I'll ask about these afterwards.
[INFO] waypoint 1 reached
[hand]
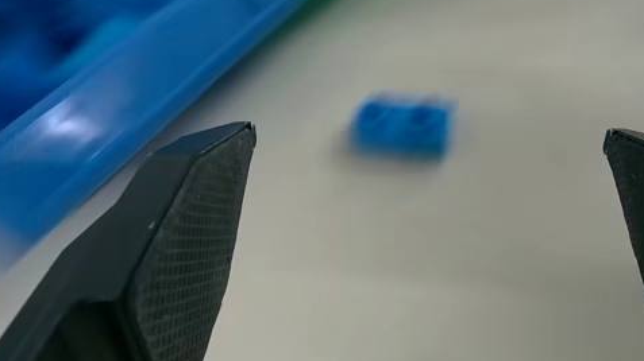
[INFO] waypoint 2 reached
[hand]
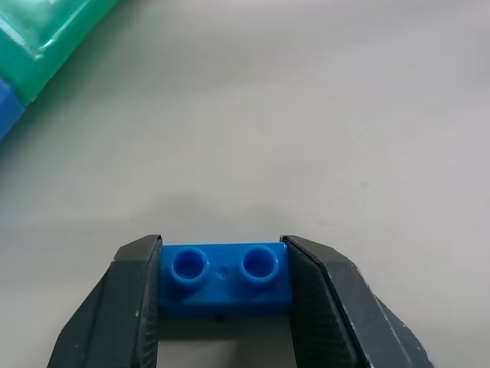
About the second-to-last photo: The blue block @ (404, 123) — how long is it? 34 mm
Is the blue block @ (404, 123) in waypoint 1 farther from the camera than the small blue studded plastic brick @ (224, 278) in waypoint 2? Yes
